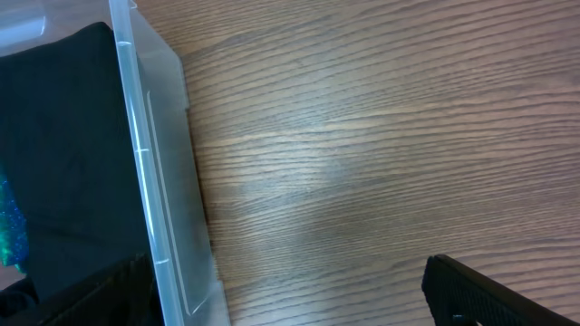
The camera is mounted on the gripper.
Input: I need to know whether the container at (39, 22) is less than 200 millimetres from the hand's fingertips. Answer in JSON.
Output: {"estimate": false}
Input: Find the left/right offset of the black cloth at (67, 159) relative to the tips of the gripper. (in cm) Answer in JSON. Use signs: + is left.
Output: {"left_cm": 23.0}
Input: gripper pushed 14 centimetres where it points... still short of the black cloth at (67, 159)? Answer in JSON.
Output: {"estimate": true}
